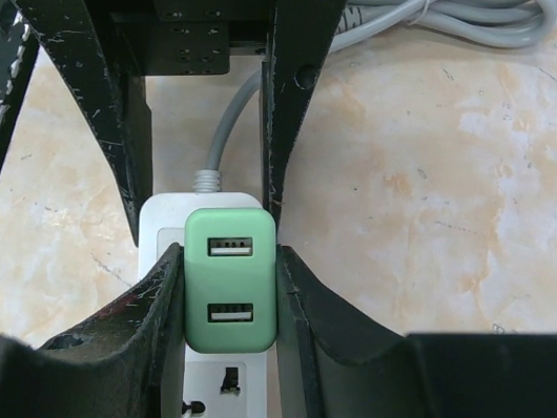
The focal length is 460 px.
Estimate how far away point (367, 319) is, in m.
0.088
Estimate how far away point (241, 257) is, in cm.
12.5
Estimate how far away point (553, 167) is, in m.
0.240
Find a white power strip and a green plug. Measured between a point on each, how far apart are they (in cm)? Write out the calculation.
White power strip: pixel (234, 406), depth: about 16.6 cm
Green plug: pixel (228, 233), depth: about 12.6 cm
Difference across the image: about 6.7 cm
Depth difference = 16.6 - 12.6 = 4.0 cm
Total distance = sqrt(difference across the image^2 + depth difference^2) = sqrt(6.7^2 + 4.0^2) = 7.8 cm
